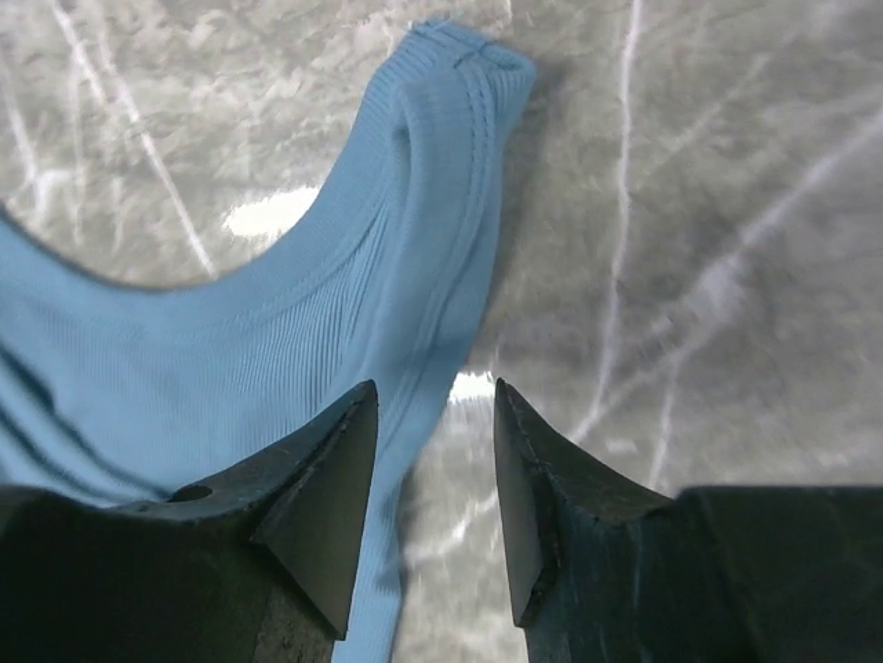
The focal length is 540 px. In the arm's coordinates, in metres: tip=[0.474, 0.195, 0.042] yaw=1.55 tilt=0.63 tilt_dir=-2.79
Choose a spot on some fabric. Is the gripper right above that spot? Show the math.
Fabric: pixel (135, 392)
Spot straight below the gripper: (452, 370)
Gap right in the picture ≈ -0.124 m
Gap up in the picture ≈ -0.022 m
Picture right, in the arm's axes = (cos(yaw), sin(yaw)) = (cos(1.55), sin(1.55)) = (0.021, 1.000)
Picture up, in the arm's axes = (-sin(yaw), cos(yaw)) = (-1.000, 0.021)
Move = gap right · picture right + gap up · picture up = -0.124 · (0.021, 1.000) + (-0.022) · (-1.000, 0.021) = (0.019, -0.124) m
New position = tip + move = (0.474, 0.195) + (0.019, -0.124) = (0.493, 0.071) m
Length of the move = √(0.019² + (-0.124)²) = 0.125 m
Lined up (within 0.02 m)? 0.125 ≥ 0.02, so no
